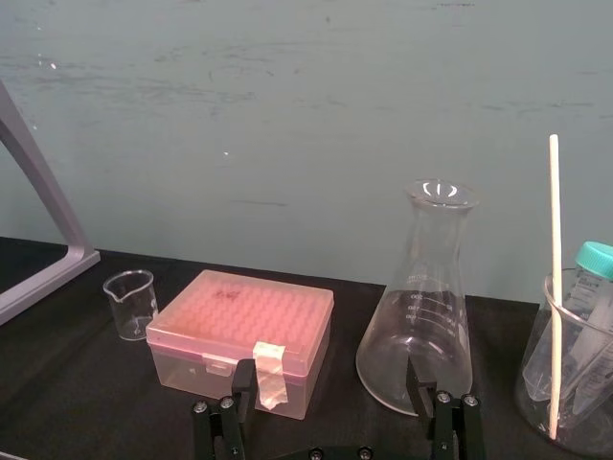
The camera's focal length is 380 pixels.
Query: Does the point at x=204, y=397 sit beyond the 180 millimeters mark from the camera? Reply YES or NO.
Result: YES
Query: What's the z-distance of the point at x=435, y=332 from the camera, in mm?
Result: 257 millimeters
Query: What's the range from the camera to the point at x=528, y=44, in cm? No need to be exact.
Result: 49 centimeters
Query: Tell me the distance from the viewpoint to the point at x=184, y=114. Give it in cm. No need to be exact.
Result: 64 centimeters
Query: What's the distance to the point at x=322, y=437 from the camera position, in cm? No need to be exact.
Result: 24 centimeters
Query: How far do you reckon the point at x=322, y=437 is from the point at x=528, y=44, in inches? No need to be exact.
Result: 21 inches
